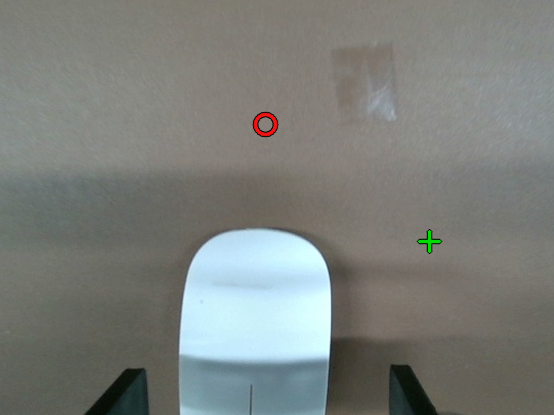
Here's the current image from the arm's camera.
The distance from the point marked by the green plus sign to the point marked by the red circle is 80mm.
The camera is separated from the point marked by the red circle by 161mm.
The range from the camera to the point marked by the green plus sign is 162mm.
